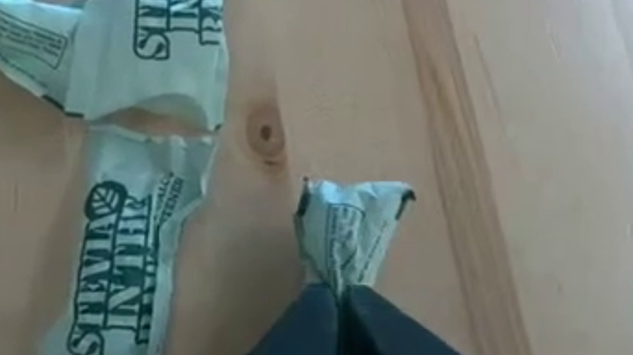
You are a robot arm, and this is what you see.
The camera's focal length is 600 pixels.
Prompt: Depth to the spot at column 269, row 84, please. Answer in cm. Round it. Spell it out.
Response: thirteen centimetres

Prompt: At what distance from the camera does the spot at column 186, row 19 appear? Answer in cm. Round it. Spell it out.
Response: eleven centimetres

Prompt: Say the depth of the spot at column 596, row 285. Answer in cm. Round it. Spell it out.
Response: thirteen centimetres

Prompt: Is the spot at column 487, row 110 or the spot at column 256, row 265 the nearer one?
Response: the spot at column 256, row 265

Prompt: Need depth of the spot at column 285, row 134 from the camera. Answer in cm. Round it. Spell it out.
Response: thirteen centimetres

Prompt: How much distance separates the camera from the spot at column 30, row 30? Answer in cm. Round it. Spell it out.
Response: eleven centimetres

Prompt: The spot at column 487, row 110 is how far from the spot at column 269, row 84? Answer in cm. Round it. Spell it out.
Response: five centimetres

